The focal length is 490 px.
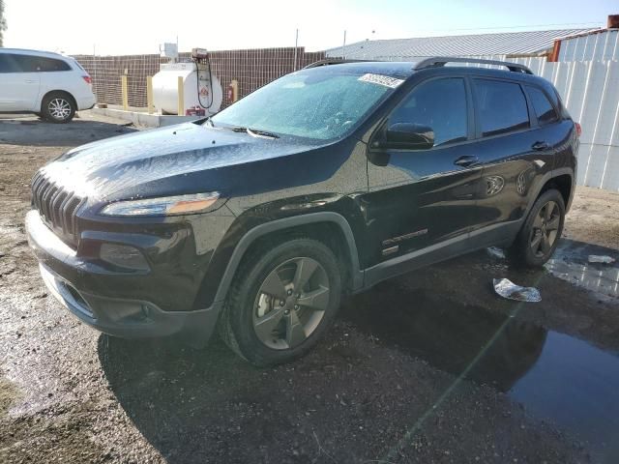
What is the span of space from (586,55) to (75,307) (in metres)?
14.9

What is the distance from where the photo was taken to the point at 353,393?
8.89ft

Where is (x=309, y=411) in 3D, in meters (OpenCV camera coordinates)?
(0.00, 0.94, 2.55)

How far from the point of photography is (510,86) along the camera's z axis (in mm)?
4152

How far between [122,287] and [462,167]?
8.04 feet

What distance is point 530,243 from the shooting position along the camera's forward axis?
4555 mm

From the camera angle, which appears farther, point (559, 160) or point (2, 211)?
point (2, 211)

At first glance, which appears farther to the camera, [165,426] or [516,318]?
[516,318]

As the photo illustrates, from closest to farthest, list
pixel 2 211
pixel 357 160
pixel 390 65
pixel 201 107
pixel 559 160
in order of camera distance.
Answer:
pixel 357 160 < pixel 390 65 < pixel 559 160 < pixel 2 211 < pixel 201 107

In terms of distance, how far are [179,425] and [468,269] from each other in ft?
10.5

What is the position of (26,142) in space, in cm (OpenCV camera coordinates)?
(-588, -186, 1014)

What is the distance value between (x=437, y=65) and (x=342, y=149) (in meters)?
1.28

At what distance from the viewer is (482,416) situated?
8.50 ft

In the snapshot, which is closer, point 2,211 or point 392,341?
point 392,341

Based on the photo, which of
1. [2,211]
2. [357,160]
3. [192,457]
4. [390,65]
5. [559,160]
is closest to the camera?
[192,457]

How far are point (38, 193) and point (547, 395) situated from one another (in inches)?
126

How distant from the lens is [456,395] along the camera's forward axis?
9.00ft

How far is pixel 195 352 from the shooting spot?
301cm

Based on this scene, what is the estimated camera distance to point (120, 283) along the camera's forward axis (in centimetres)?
227

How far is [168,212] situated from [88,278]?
492 mm

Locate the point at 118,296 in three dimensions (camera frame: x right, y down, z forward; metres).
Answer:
(-0.90, 0.30, 2.29)

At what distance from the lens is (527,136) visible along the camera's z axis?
4.14 metres

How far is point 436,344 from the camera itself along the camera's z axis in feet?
10.8
